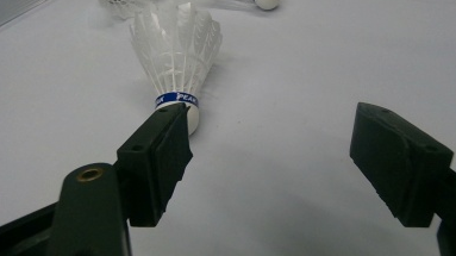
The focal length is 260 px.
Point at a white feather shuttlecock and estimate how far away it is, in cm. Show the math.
Pixel: (175, 31)
Endpoints: (156, 105), (185, 3)
Apparent size = sqrt((185 - 156)^2 + (105 - 3)^2) = 106 px
Physical size ≈ 6.7 cm
Distance from the camera = focal length * physical size / apparent size = 260 * 6.7 / 106 = 16.4 cm
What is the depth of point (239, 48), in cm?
21.7
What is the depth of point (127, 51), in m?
0.236
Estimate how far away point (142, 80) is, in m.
0.206
